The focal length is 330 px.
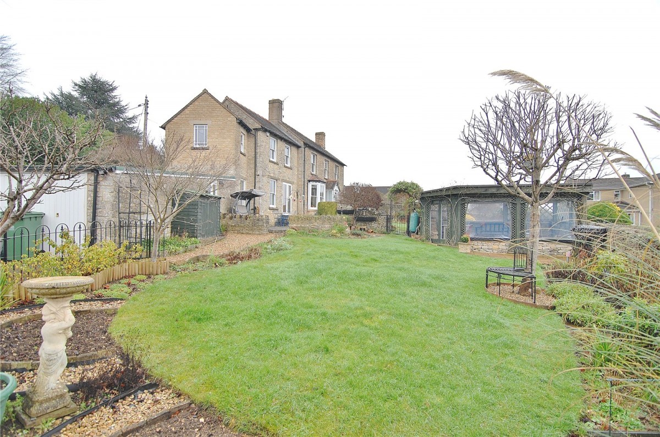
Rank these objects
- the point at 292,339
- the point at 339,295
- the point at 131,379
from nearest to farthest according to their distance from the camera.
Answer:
1. the point at 131,379
2. the point at 292,339
3. the point at 339,295

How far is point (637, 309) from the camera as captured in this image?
2.25 m

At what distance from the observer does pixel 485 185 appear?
1577 centimetres

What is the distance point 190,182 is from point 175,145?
368 cm

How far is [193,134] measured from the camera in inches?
743

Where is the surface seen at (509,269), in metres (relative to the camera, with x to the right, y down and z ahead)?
(4.40, 1.25, 8.18)

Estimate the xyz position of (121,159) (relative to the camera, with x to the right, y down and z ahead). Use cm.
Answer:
(-789, -223, 1258)

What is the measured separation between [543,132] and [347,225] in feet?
46.9

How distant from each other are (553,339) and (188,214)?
12748 millimetres

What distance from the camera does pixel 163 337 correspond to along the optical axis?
4.53m

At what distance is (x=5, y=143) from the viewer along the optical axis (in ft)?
14.3

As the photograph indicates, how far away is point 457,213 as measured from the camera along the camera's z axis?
55.1 feet

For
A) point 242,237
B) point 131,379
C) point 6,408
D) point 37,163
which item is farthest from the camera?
point 242,237

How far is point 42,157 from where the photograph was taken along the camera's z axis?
13.4m

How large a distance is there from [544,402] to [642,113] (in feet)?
8.89

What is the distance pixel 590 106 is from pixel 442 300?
6.75 m

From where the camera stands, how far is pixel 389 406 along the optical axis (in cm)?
313

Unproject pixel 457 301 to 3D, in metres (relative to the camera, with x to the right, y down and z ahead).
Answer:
(2.49, 1.63, 6.50)

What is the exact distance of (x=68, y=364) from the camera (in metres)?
3.71

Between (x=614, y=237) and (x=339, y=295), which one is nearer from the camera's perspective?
(x=614, y=237)

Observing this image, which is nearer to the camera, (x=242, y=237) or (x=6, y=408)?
(x=6, y=408)

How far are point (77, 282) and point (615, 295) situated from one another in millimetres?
4215

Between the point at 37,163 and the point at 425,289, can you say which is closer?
the point at 425,289
